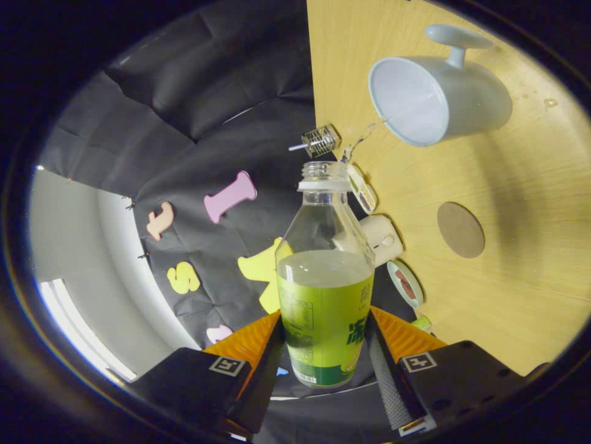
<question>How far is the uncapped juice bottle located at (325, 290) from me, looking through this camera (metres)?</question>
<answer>0.094 meters</answer>
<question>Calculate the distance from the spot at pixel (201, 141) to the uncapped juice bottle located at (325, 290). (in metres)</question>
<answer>1.110 meters</answer>
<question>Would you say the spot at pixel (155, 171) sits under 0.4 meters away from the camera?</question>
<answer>no</answer>
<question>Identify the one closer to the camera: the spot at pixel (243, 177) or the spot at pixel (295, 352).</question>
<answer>the spot at pixel (295, 352)</answer>
